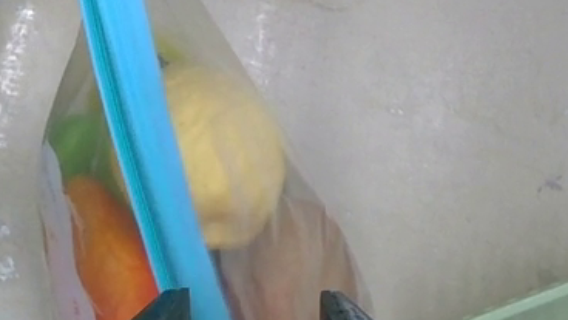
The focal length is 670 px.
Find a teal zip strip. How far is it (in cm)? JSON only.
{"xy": [119, 34], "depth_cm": 15.4}
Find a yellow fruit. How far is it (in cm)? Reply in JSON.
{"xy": [227, 132], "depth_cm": 26.1}
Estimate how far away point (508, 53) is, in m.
0.45
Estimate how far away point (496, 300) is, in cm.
40.3
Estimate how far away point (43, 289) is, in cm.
37.0
